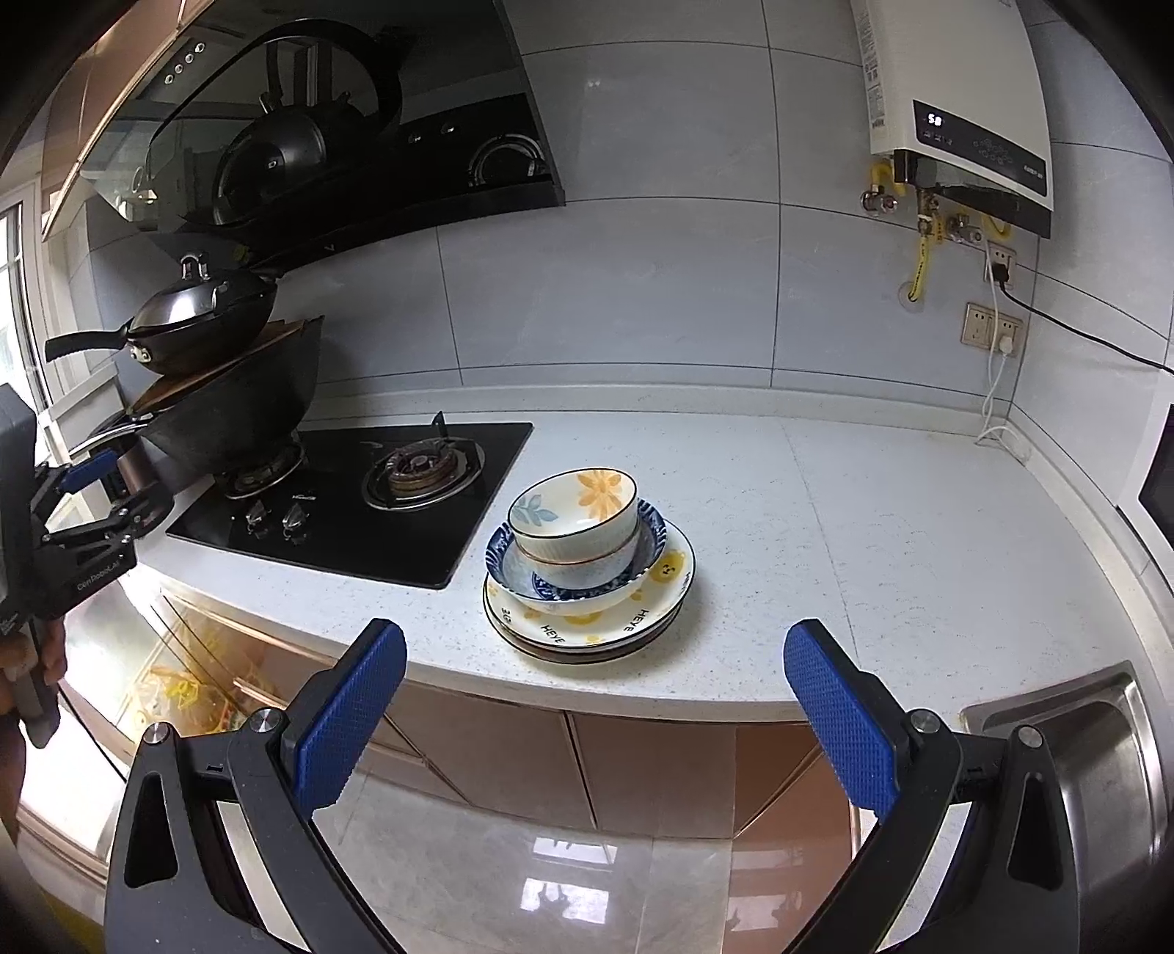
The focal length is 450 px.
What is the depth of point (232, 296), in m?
0.476
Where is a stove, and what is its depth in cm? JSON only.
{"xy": [389, 505], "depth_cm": 60.7}
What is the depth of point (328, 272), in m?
0.733
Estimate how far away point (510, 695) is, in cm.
39.9
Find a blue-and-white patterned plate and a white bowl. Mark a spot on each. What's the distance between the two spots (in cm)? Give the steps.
Blue-and-white patterned plate: pixel (507, 568), depth ≈ 42.2 cm
White bowl: pixel (588, 574), depth ≈ 36.7 cm
Difference in the image plane ≈ 7.8 cm
Depth difference = 42.2 - 36.7 = 5.5 cm
Total distance = √(difference in the image plane² + depth difference²) = √(7.8² + 5.5²) = 9.5 cm
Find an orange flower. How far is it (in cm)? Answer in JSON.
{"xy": [601, 498], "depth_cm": 44.3}
